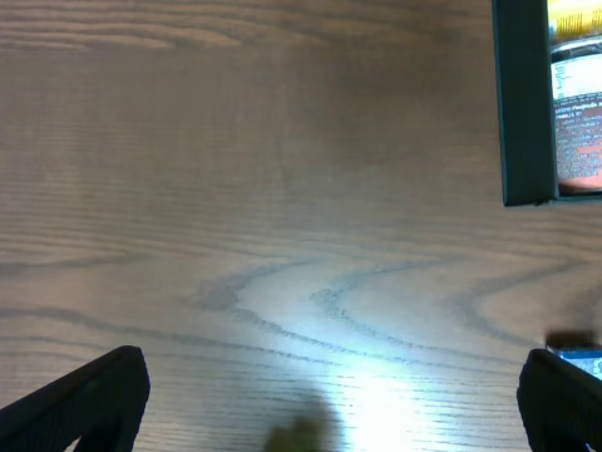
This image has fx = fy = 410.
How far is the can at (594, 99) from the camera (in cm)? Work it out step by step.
Actual size ≈ 10.2 cm
Edge pixels: (591, 34), (599, 189)
Size in the image = √((599 - 591)² + (189 - 34)²) = 155 px
Depth = focal length · actual size / size in the image = 410 · 10.2 / 155 = 27.0 cm
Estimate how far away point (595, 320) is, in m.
0.331
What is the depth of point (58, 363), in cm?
36.3
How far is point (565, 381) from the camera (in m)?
0.075
